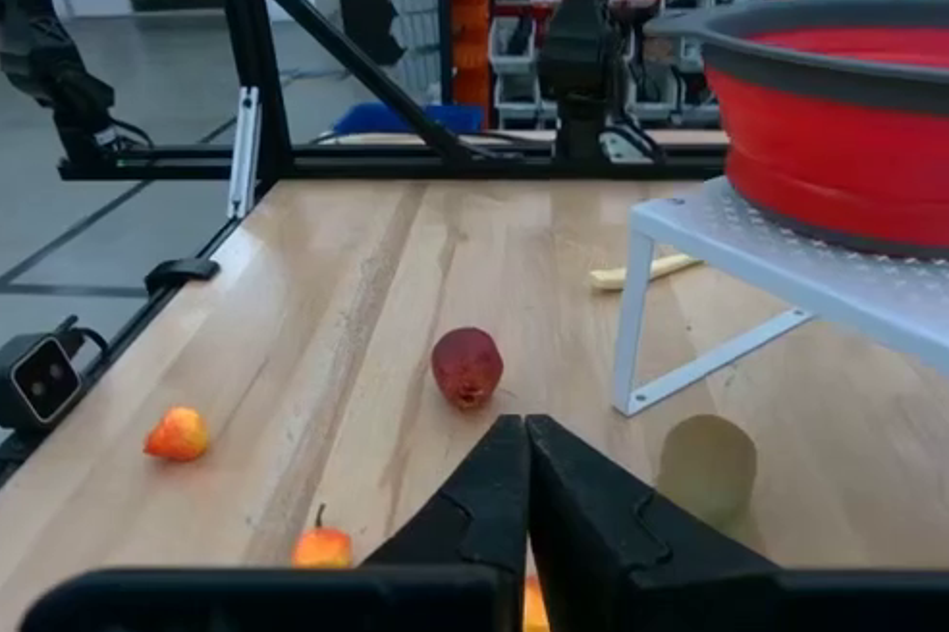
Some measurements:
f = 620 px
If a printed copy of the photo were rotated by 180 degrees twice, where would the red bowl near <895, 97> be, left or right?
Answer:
right
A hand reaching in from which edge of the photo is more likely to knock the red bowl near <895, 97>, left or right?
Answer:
right
